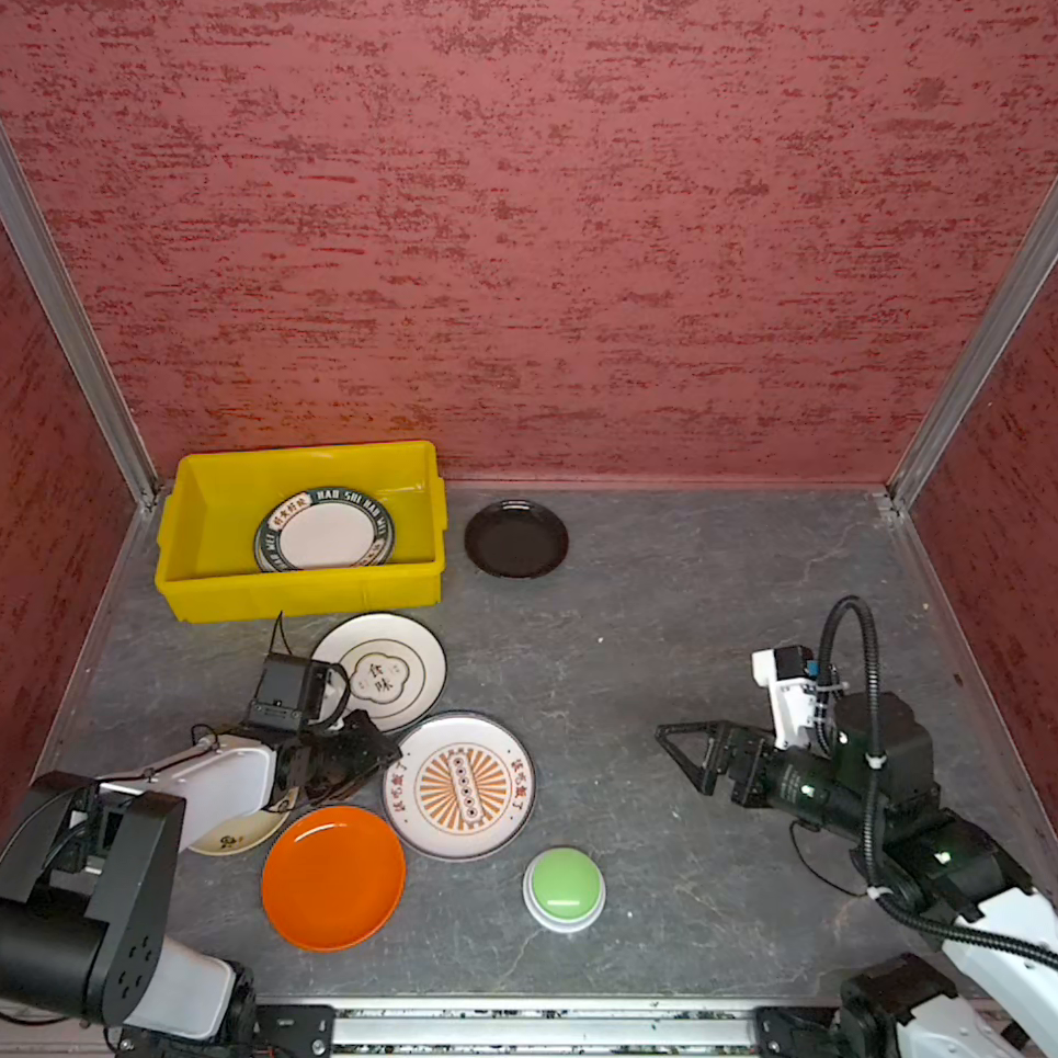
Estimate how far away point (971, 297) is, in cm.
104.3
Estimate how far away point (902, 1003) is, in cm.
65.0
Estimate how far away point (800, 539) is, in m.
1.193
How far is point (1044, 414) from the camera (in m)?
0.983
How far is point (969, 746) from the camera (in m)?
0.976
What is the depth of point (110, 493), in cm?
119.6
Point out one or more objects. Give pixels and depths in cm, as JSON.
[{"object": "small black dish", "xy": [513, 536], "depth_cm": 116.7}, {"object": "white plate orange sunburst", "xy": [454, 785], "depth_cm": 92.5}, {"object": "green push button", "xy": [564, 889], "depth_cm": 83.2}]
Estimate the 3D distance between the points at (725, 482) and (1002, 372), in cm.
40.2
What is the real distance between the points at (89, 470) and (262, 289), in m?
0.375
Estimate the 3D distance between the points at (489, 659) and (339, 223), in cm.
57.2
